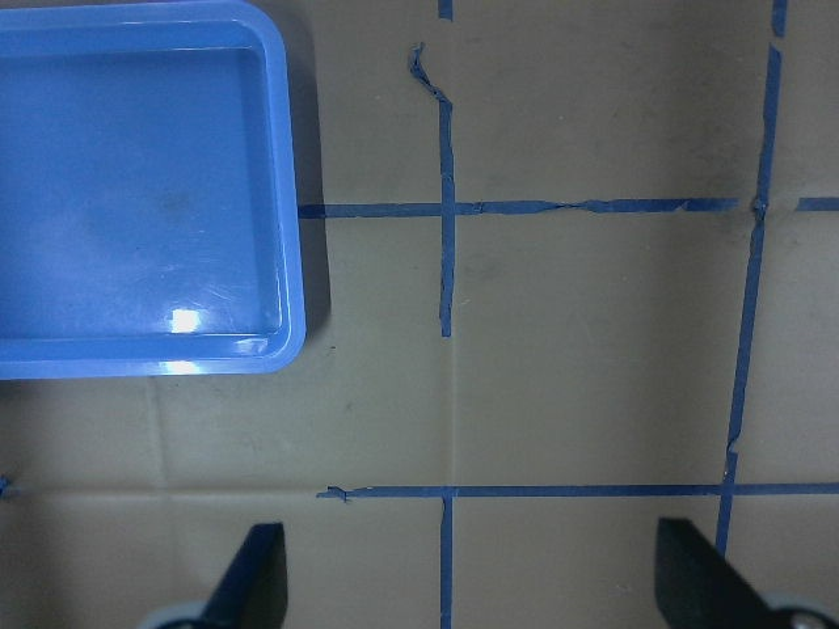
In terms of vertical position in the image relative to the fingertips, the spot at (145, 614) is further down.
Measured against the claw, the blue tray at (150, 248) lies left.
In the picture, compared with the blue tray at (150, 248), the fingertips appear lower.
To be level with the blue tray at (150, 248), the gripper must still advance 13 in.
